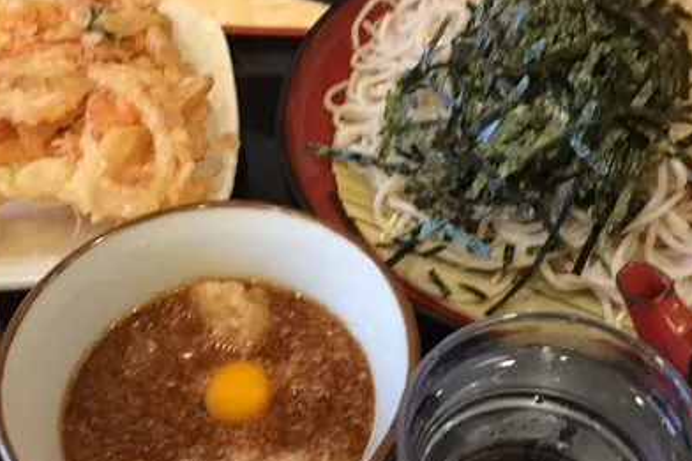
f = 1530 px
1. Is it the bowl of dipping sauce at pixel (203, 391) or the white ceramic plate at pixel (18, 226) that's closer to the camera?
That would be the bowl of dipping sauce.
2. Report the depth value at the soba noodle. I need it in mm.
Close to 539 mm.
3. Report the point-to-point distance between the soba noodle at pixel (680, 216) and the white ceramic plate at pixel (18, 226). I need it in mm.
Roughly 235 mm in a straight line.
